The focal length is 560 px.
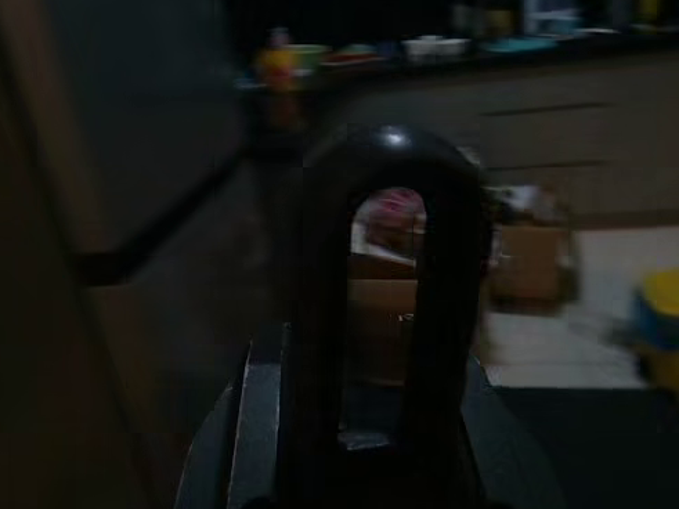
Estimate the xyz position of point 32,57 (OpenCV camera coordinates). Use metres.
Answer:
(-0.290, -0.186, 0.500)

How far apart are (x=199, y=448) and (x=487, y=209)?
1.85 inches

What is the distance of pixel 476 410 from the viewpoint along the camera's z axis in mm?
78

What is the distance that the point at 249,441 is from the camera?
2.82 inches

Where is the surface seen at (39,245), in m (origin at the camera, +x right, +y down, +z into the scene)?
(-0.328, -0.010, 0.588)

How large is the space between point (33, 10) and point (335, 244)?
0.55 metres

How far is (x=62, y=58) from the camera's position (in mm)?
509

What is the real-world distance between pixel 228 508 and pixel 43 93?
1.824 feet

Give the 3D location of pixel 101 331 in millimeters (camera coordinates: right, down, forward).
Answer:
(-275, 89, 633)

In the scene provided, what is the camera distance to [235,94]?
97.6cm

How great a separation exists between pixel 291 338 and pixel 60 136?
0.55 m

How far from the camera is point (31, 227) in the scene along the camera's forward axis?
579 mm

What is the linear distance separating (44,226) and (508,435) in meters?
0.61

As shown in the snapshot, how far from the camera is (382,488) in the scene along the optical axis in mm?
76

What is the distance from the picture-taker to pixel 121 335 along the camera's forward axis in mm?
634

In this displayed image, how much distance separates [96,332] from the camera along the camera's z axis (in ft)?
2.08

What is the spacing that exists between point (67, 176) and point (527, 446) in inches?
22.49

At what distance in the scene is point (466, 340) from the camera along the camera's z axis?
0.07m
